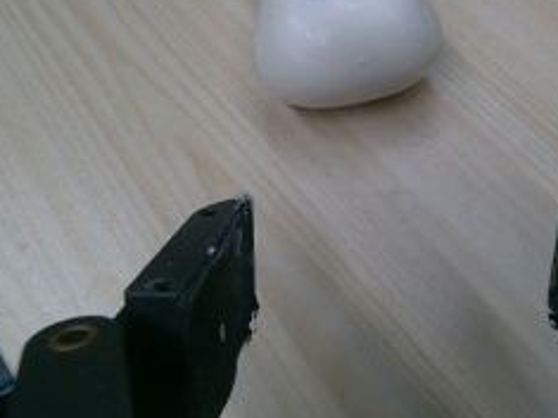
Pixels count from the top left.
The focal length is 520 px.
Operator: In the actual world, the surface at (473, 186) is how far from the point at (343, 10)? Tell me briefly.
Robot: Approximately 5.8 cm.
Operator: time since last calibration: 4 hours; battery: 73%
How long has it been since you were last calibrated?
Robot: 4 hours
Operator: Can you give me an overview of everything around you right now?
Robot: I see a pale wood-grain surface with a smooth, rounded white object resting on it, cut off by the top of the view. Black gripper parts show at the lower left, and a sliver of another dark part shows at the right edge.
Operator: Tell me the distance between the camera and the point at (343, 10). Tell me briefly.
Robot: Roughly 12.8 cm.
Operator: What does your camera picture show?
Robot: It shows my black gripper over a light wooden surface with a smooth white rounded object on it.
Operator: Say the depth of the surface at (165, 198). Tell me briefly.
Robot: Its depth is about 15.0 cm.
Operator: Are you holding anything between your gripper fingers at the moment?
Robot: No, there is nothing between my gripper fingers.
